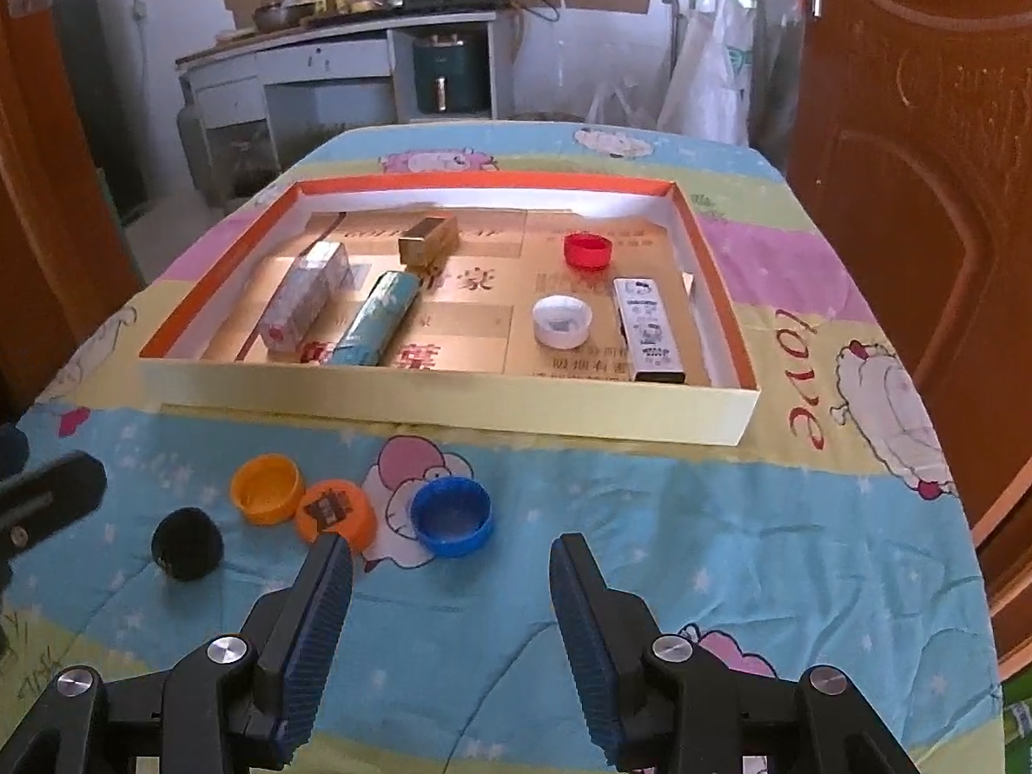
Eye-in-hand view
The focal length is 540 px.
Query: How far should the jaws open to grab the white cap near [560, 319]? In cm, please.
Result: Side to side, the width of the white cap near [560, 319] is about 3 centimetres.
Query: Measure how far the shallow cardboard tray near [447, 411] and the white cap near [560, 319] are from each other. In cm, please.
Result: Going straight from the shallow cardboard tray to the white cap near [560, 319] covers 8 centimetres.
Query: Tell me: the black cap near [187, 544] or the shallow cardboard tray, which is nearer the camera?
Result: Depth-wise, of the black cap near [187, 544] and the shallow cardboard tray, the nearer is the black cap.
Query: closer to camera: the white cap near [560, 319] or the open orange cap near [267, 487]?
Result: Looking at the white cap near [560, 319] and the open orange cap near [267, 487], the camera sits closer to the open orange cap.
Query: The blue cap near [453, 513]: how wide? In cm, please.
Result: The breadth of the blue cap near [453, 513] is about 3 centimetres.
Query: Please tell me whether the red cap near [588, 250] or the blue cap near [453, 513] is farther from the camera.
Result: Of the red cap near [588, 250] and the blue cap near [453, 513], the more remote from the camera is the red cap.
